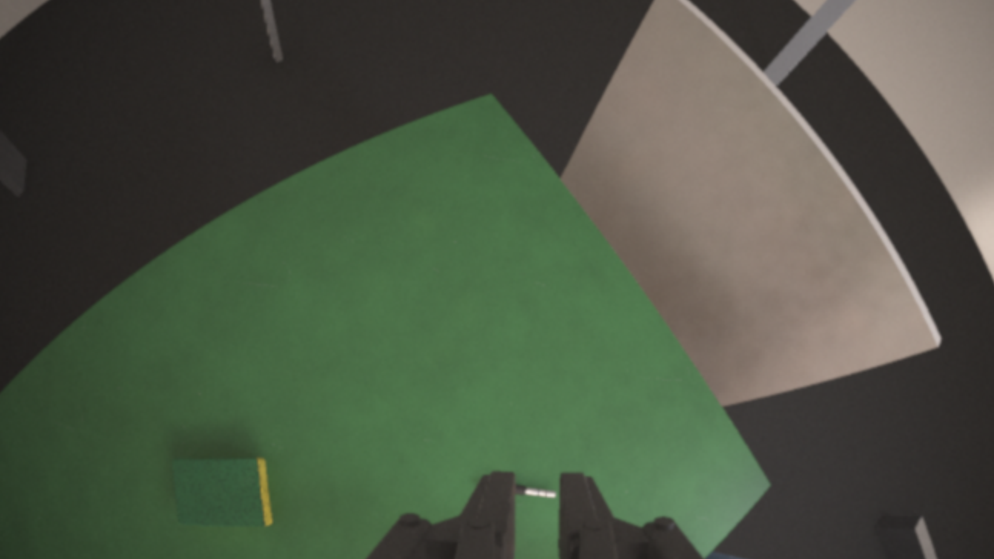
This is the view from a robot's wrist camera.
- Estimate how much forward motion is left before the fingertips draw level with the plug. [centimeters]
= 26.8
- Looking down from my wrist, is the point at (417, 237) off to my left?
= yep
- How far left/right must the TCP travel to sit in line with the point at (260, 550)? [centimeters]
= left: 26.3
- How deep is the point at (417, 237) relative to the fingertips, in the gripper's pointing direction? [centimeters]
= 32.2
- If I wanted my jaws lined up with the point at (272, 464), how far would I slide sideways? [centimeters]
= left: 25.0
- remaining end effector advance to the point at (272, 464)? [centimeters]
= 22.1
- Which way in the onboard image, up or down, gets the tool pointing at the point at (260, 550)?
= down
